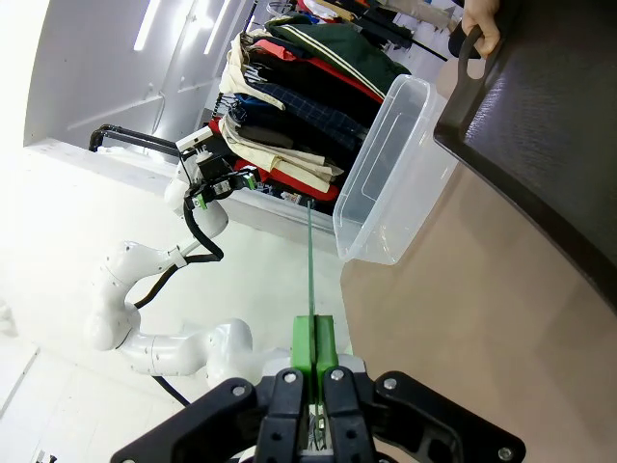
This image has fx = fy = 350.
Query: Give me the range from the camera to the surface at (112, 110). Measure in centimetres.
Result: That's 261.1 centimetres.
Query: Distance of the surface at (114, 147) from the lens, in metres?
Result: Approximately 2.016 metres.
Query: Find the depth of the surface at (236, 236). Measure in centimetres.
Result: Its depth is about 188.0 centimetres.
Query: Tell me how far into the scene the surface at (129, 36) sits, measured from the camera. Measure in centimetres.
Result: Close to 227.1 centimetres.
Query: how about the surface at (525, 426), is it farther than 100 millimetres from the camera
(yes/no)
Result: Yes
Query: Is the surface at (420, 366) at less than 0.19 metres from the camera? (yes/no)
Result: No
